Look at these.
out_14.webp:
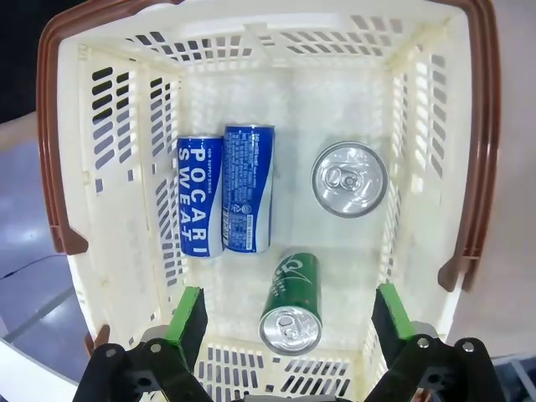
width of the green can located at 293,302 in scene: 4.7 cm
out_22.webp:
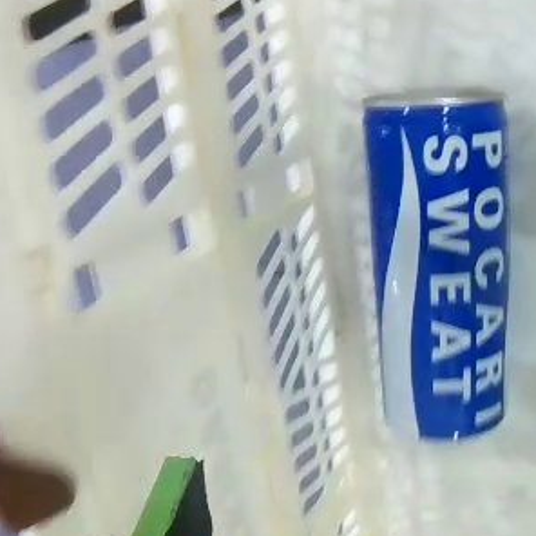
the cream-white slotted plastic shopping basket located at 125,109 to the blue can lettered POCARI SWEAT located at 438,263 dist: 10.6 cm
